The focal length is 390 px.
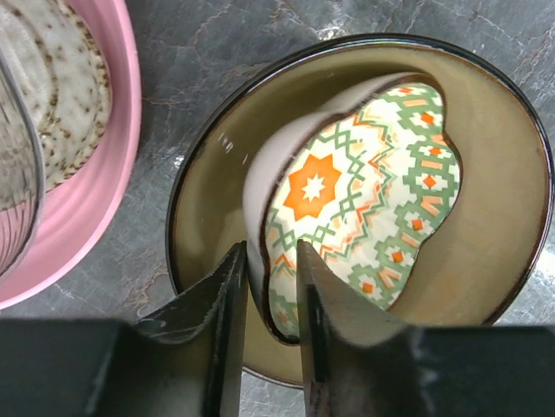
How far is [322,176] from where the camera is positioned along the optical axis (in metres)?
0.155

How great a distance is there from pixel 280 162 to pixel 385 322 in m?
0.055

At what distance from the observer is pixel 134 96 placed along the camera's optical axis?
0.134m

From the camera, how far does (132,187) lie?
177 millimetres

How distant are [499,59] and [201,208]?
0.493 ft

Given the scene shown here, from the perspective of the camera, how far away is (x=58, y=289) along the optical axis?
19.3cm

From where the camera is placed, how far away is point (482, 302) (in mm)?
147

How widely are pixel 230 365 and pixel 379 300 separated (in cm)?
8.1

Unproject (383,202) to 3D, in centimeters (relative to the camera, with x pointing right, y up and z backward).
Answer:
(4.5, 0.3, -16.5)

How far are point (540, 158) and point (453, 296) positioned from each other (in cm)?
6.2

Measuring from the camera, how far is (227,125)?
0.112m

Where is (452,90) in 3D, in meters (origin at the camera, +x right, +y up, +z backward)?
(0.056, 0.038, -0.122)

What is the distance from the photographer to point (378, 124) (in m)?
0.144

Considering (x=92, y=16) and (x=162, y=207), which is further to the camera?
(x=162, y=207)

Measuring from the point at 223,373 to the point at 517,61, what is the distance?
0.598 feet

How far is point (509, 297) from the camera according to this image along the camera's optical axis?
142 mm

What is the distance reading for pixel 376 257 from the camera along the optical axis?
0.168 metres

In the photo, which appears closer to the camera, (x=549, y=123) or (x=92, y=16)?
(x=92, y=16)

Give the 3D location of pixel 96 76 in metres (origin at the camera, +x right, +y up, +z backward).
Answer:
(-0.066, 0.048, -0.138)

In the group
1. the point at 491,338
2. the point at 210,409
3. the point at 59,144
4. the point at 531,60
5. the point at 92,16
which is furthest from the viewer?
the point at 531,60

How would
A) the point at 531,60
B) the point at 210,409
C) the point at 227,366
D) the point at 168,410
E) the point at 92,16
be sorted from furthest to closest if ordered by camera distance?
the point at 531,60
the point at 92,16
the point at 227,366
the point at 210,409
the point at 168,410

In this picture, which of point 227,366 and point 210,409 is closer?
point 210,409
